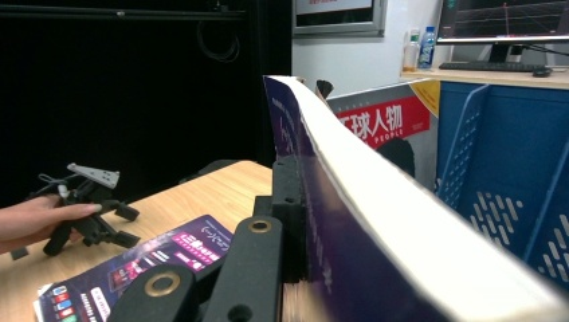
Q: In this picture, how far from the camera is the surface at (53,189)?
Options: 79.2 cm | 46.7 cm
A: 46.7 cm
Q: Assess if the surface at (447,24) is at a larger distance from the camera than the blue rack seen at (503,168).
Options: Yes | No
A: Yes
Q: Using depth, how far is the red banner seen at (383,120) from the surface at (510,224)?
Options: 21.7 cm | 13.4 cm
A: 21.7 cm
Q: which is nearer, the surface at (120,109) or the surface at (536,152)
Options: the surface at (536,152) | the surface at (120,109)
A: the surface at (536,152)
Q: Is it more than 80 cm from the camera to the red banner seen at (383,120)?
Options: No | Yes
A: No
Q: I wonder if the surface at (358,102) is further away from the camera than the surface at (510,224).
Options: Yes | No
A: No
